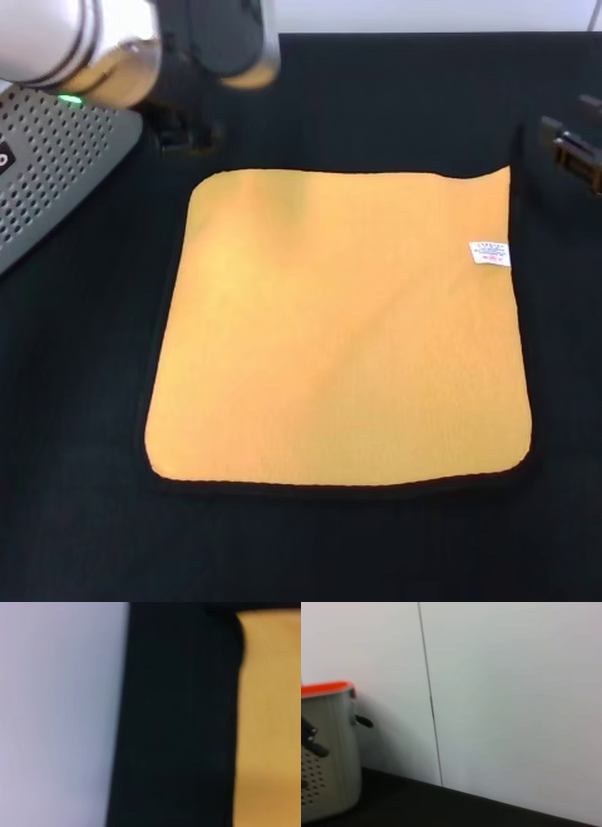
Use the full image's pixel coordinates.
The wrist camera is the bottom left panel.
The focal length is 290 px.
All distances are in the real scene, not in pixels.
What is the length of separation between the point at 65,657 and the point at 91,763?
12.8cm

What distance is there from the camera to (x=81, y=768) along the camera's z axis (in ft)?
1.063

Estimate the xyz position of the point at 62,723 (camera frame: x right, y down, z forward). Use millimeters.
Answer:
(-96, 8, 325)

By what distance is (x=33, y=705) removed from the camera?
0.313m

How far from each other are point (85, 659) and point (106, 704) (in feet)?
0.192

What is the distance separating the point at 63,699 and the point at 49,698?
0.050ft

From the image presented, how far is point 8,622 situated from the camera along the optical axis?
0.296 metres

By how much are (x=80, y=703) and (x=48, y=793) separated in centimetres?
10.5

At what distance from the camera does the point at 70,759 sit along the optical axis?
32.3 centimetres

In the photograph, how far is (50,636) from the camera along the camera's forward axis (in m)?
0.332

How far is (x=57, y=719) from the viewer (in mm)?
325

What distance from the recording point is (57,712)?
1.068 feet

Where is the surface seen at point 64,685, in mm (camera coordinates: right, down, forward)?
(-95, -34, 332)

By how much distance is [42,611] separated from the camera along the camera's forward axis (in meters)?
0.323

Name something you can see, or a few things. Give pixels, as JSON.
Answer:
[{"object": "tablecloth", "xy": [178, 724]}]
